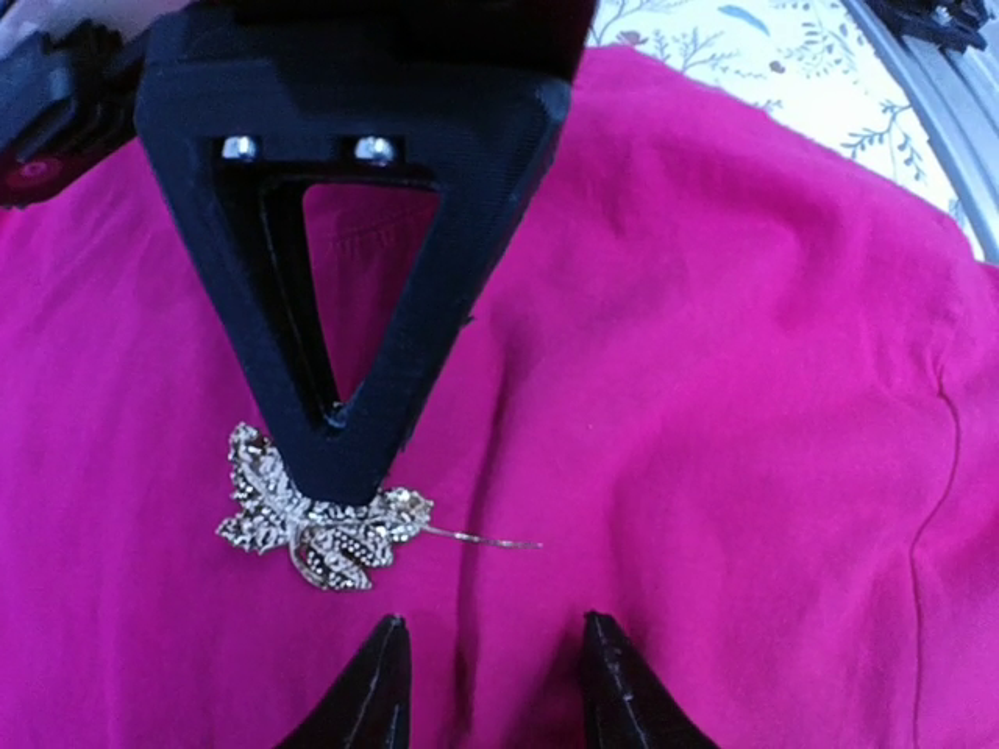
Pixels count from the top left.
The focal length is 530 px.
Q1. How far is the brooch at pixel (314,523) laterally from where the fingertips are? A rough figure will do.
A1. 4 cm to the left

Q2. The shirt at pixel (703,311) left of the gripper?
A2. no

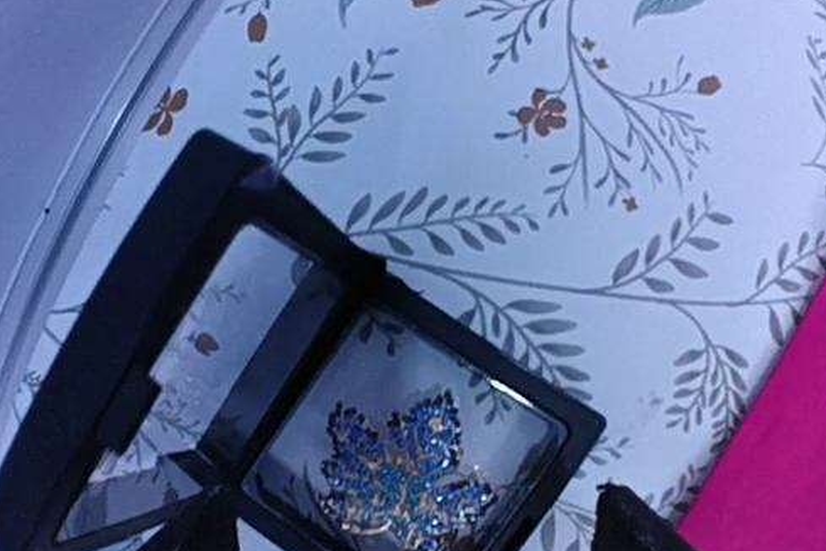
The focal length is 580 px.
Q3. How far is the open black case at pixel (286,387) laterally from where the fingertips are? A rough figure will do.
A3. 3 cm to the left

